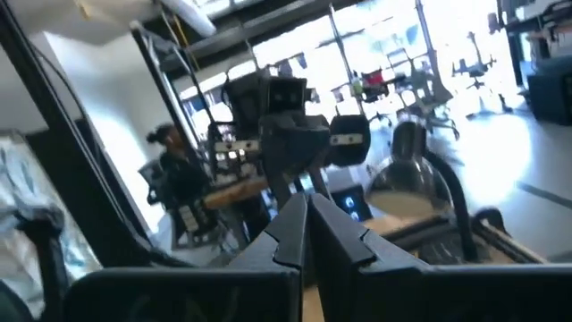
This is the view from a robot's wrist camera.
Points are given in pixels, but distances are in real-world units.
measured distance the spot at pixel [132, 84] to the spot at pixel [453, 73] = 474 cm
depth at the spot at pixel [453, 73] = 442 cm
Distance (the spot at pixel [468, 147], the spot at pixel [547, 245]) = 170 cm
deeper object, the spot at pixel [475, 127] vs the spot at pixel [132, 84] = the spot at pixel [132, 84]
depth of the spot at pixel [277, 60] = 534 cm
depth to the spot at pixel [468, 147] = 304 cm
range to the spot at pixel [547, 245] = 154 cm
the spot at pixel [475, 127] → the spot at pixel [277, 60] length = 337 cm
